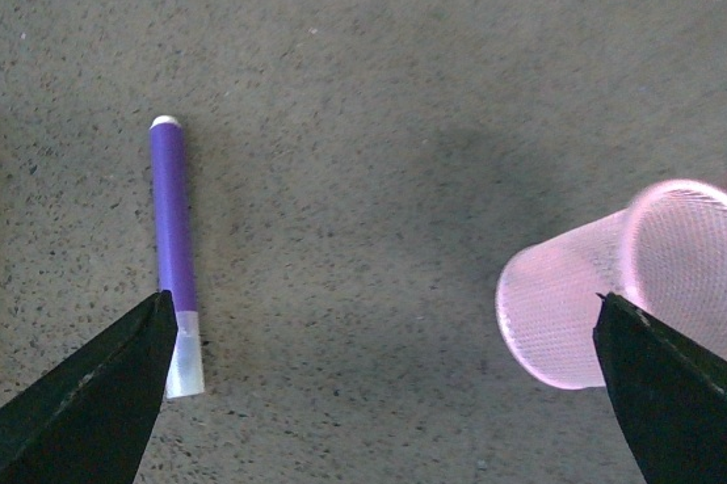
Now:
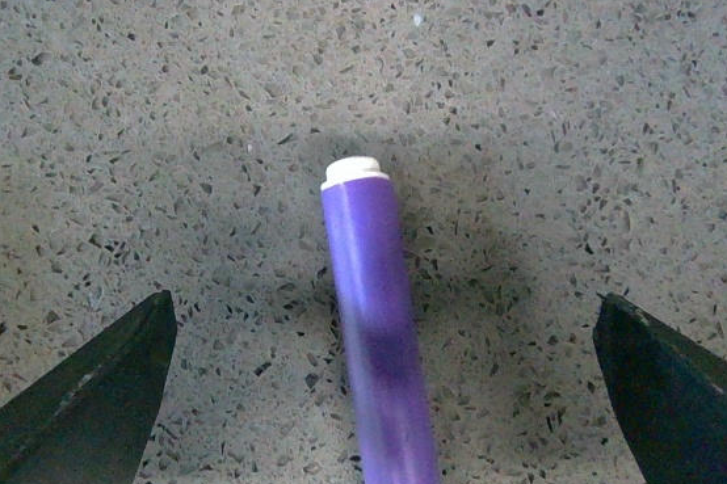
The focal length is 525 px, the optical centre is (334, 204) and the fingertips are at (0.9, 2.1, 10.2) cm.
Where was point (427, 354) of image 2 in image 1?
[193, 206]
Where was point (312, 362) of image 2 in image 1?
[139, 205]
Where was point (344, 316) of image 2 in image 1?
[155, 181]
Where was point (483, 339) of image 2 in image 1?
[220, 202]
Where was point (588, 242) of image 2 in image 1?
[272, 166]
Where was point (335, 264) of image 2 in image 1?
[154, 164]
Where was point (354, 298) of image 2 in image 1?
[162, 179]
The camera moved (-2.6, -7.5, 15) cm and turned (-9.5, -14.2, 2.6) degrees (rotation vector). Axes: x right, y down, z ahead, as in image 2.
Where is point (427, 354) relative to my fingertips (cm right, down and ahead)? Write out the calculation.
Same point in image 1: (193, 206)
Lens distortion: small
With the camera's turn undone = (193, 206) rotated by (9.5, 14.2, -2.6) degrees = (324, 123)
Parallax in y = 123 − 354 = -231 px
Pixels from centre = 123 − 204 = -81 px
Depth = (focal length × move down − pixels from centre × move ahead) / parallax = (525 × (-7.5) − (-81) × 15) / (-231) = (-3937.5 − (-1215)) / (-231) = -2722.5 / (-231) = 11.8 cm
Right of the camera = (x − centre x) × depth / focal length = (427 − 334) × 11.8 / 525 = 2.1 cm
Down from the camera = (y − centre y) × depth / focal length = (354 − 204) × 11.8 / 525 = 3.4 cm
Offset = (right, down, depth) − fingertips = (2.1, 3.4, 11.8) − (0.9, 2.1, 10.2) = (1.2, 1.3, 1.6) cm
Between the fingers? no
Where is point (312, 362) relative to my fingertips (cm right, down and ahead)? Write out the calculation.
Same point in image 1: (139, 205)
Lens distortion: small
With the camera's turn undone = (139, 205) rotated by (9.5, 14.2, -2.6) degrees = (274, 125)
Parallax in y = 125 − 362 = -237 px
Pixels from centre = 125 − 204 = -79 px
Depth = (focal length × move down − pixels from centre × move ahead) / parallax = (525 × (-7.5) − (-79) × 15) / (-237) = (-3937.5 − (-1185)) / (-237) = -2752.5 / (-237) = 11.6 cm
Right of the camera = (x − centre x) × depth / focal length = (312 − 334) × 11.6 / 525 = -0.5 cm
Down from the camera = (y − centre y) × depth / focal length = (362 − 204) × 11.6 / 525 = 3.5 cm
Offset = (right, down, depth) − fingertips = (-0.5, 3.5, 11.6) − (0.9, 2.1, 10.2) = (-1.4, 1.4, 1.4) cm
Between the fingers? no
